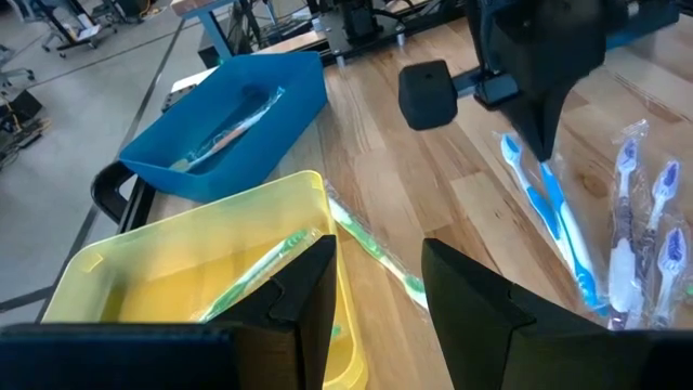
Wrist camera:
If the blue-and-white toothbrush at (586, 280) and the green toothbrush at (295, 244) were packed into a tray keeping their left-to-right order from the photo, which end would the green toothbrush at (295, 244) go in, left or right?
Left.
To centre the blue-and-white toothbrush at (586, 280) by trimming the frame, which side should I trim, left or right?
Left.
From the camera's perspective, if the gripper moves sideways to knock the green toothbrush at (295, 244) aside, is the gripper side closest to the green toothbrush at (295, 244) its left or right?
Left.
